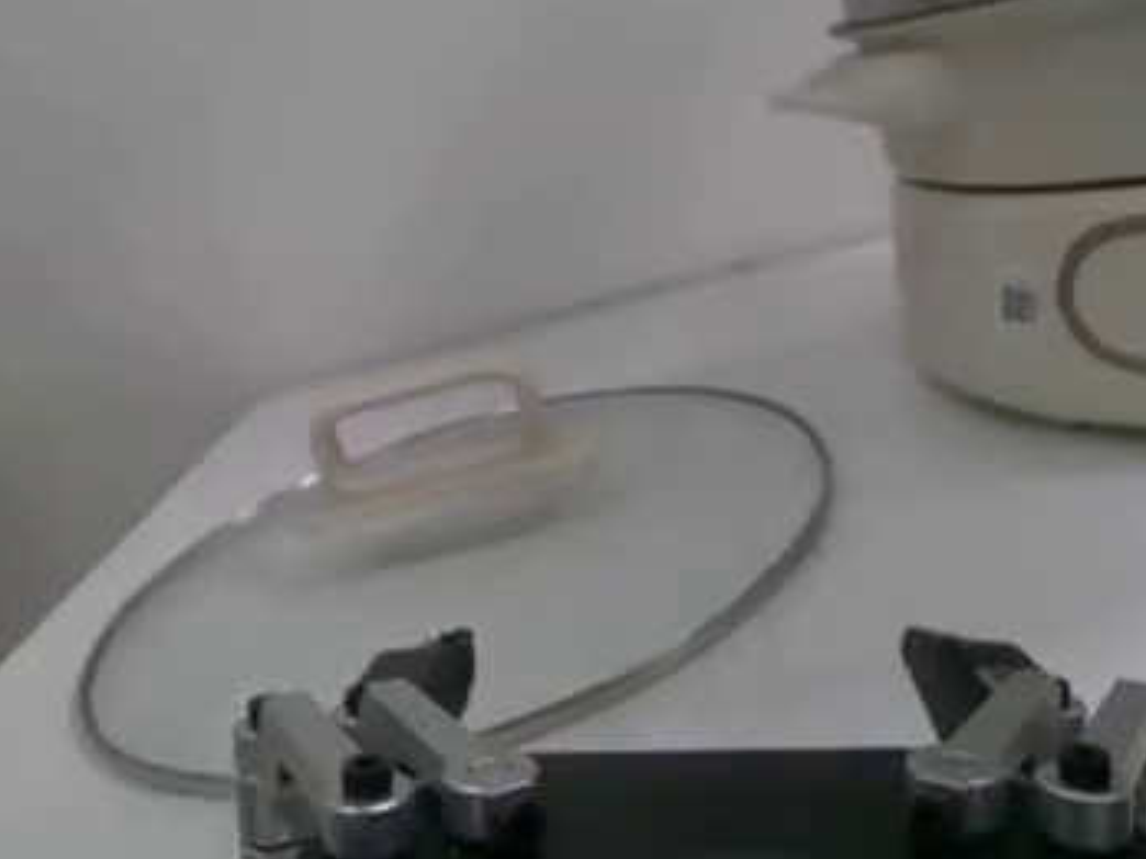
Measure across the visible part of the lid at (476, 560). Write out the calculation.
Actual span ≈ 29.1 cm
Endpoints: (106, 628), (828, 496)
Apparent span = √((828 − 106)² + (628 − 496)²) = 734 px
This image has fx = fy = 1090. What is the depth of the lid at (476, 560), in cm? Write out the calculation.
Depth = focal length × actual span / apparent span = 1090 × 29.1 / 734 = 43.2 cm
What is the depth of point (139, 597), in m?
0.45
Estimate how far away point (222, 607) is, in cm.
42.6
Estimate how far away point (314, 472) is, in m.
0.56
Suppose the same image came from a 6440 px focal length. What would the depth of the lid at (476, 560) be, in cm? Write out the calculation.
Depth = focal length × actual span / apparent span = 6440 × 29.1 / 734 = 255.3 cm
